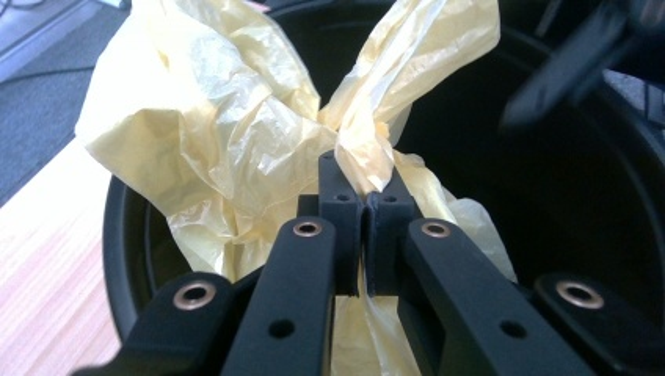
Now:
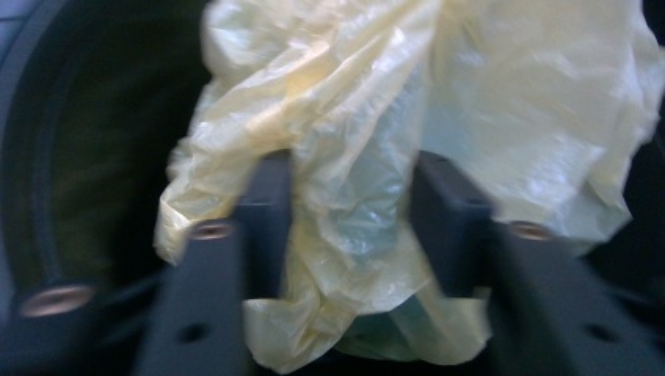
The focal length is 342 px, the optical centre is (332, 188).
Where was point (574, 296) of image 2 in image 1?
on the gripper
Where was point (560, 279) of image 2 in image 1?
on the gripper
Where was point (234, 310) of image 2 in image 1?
on the gripper
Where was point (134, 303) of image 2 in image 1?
on the gripper
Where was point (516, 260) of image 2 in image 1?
on the gripper
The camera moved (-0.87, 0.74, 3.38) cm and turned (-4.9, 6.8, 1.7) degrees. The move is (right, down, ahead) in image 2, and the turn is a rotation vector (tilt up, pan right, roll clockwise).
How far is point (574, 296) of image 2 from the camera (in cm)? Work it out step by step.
Same point in image 1: it moves with the camera, so can't triangulate
Depth ~ 5.7 cm
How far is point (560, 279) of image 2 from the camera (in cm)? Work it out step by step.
Same point in image 1: it moves with the camera, so can't triangulate
Depth ~ 6.1 cm
